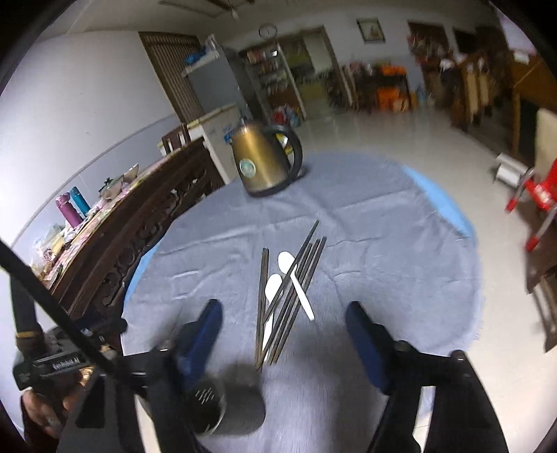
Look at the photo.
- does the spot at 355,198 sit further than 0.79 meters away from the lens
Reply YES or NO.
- NO
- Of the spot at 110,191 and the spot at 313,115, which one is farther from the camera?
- the spot at 313,115
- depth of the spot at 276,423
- Around 0.193 meters.
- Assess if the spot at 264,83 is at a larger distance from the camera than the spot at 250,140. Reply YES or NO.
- YES
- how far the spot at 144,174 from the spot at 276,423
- That's roughly 0.893 meters.
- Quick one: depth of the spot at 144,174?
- The camera is 0.696 meters from the spot at 144,174.
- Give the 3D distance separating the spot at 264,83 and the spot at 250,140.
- The distance is about 4.317 meters.
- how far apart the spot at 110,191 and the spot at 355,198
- The distance is about 0.986 meters.
